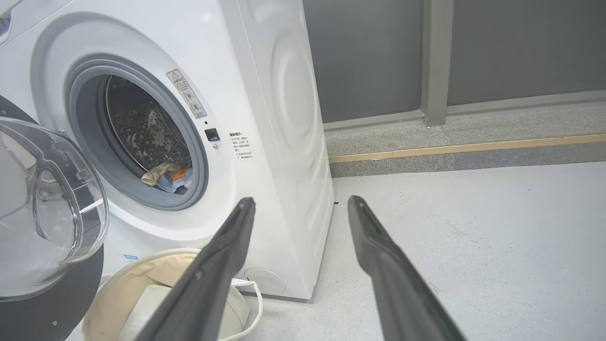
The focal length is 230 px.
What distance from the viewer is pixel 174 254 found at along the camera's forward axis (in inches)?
23.59

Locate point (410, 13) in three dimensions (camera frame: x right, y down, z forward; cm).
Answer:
(46.6, -67.7, 97.2)

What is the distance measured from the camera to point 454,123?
1109 mm

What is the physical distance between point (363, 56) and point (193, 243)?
1060 millimetres

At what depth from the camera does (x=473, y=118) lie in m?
1.110

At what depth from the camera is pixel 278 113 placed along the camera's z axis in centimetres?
45.6

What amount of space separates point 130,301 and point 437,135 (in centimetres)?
125.0

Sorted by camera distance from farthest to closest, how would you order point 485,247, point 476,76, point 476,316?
point 476,76
point 485,247
point 476,316

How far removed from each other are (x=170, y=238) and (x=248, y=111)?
43.7cm

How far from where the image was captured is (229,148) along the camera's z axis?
40.7cm

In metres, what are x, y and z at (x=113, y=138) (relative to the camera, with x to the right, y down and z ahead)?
(-0.479, -0.083, 0.578)

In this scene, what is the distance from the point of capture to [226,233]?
0.092 meters

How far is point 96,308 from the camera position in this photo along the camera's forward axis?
490mm

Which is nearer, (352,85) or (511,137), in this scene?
(511,137)

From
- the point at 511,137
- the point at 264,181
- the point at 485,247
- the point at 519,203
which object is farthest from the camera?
the point at 511,137

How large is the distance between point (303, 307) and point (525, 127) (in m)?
1.126

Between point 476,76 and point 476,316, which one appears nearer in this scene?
point 476,316

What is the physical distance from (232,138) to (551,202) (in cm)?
99.5

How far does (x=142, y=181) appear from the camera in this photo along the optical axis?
0.610 metres

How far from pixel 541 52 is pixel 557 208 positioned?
72.9cm

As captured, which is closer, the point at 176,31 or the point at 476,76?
the point at 176,31

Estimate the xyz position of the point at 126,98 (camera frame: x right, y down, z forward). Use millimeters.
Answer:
(-432, -179, 561)

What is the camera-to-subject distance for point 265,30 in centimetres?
41.3
